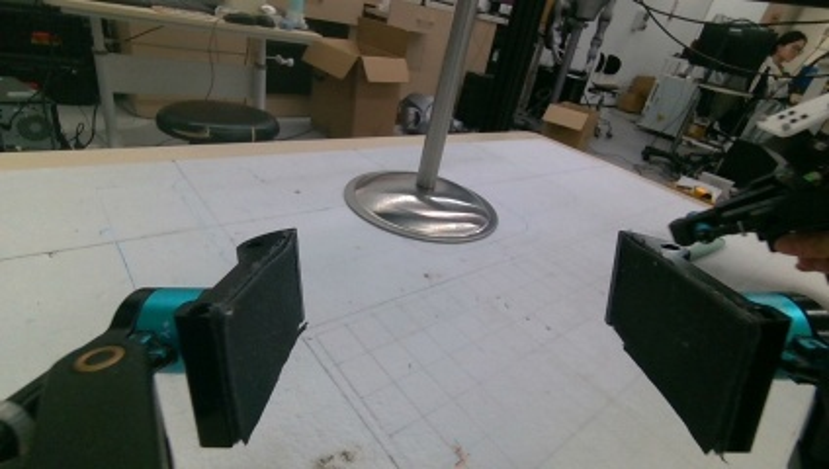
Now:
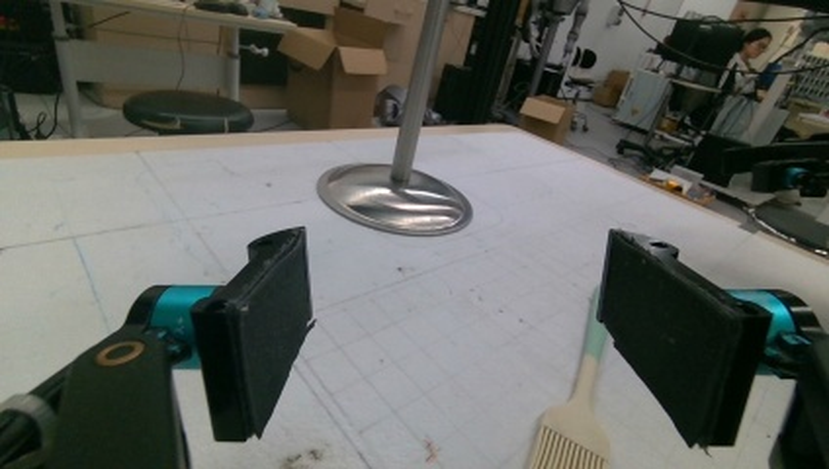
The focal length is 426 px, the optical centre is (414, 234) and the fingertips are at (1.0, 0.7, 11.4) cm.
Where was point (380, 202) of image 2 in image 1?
[405, 209]
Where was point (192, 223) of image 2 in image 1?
[226, 229]
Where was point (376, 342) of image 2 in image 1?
[404, 347]
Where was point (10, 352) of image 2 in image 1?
[62, 350]
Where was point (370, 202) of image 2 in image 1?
[396, 209]
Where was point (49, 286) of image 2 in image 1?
[96, 288]
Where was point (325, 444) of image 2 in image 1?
[356, 446]
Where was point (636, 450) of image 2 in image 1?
[666, 461]
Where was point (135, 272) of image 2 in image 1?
[174, 275]
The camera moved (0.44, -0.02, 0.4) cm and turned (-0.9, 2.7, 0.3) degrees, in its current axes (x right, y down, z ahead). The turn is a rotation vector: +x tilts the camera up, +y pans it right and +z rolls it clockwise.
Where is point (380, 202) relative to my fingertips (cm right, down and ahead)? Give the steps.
Same point in image 1: (405, 209)
Lens distortion: small
Without the rotation = (405, 209) rotated by (0.9, -2.7, -0.3) degrees = (385, 202)
Disparity in x = 385 - 380 = 5 px, too small to triangulate
Estimated depth ≈ 37.7 cm
Right of the camera = (x - centre x) × depth / focal length = (380 - 414) × 37.7 / 426 = -3.0 cm
Down from the camera = (y - centre y) × depth / focal length = (202 - 234) × 37.7 / 426 = -2.8 cm
Offset = (right, down, depth) - fingertips = (-3.0, -2.8, 37.7) - (1.0, 0.7, 11.4) = (-4.0, -3.5, 26.3) cm
Between the fingers? no
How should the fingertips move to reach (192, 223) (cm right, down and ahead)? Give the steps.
Same point in image 1: (226, 229)
Lens distortion: small
Without the rotation = (226, 229) rotated by (0.9, -2.7, -0.3) degrees = (201, 223)
Disparity in x = 201 - 192 = 9 px, too small to triangulate
Estimated depth ≈ 30.2 cm
Right of the camera ≈ -15.9 cm
Down from the camera ≈ -0.8 cm
Offset = (right, down, depth) - fingertips = (-15.9, -0.8, 30.2) - (1.0, 0.7, 11.4) = (-16.9, -1.5, 18.8) cm
Between the fingers? no
